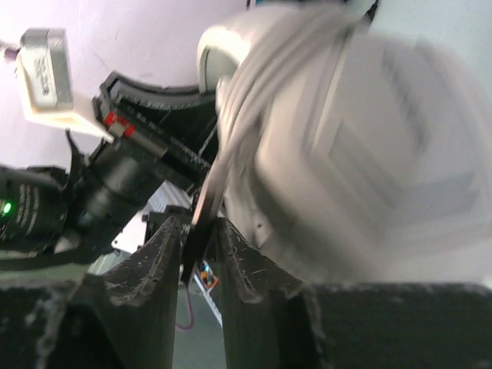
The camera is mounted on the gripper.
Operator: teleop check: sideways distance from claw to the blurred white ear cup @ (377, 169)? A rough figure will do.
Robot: right: 0.07 metres
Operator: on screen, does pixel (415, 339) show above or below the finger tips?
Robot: below
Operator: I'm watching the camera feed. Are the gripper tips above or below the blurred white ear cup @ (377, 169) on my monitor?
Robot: below
